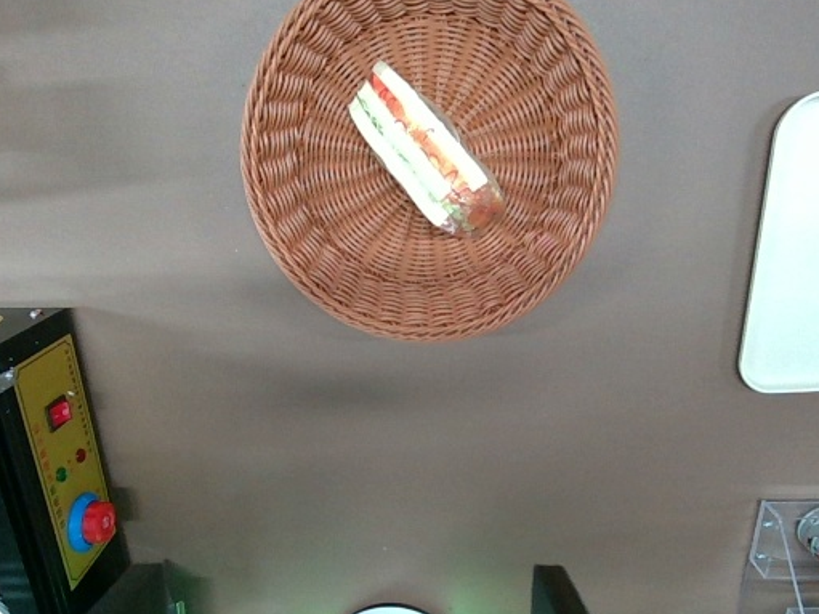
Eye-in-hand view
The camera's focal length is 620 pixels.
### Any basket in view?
yes

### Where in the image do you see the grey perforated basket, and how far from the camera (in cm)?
No grey perforated basket in view, so I can't say.

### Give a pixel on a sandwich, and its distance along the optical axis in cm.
[425, 148], 43.7cm

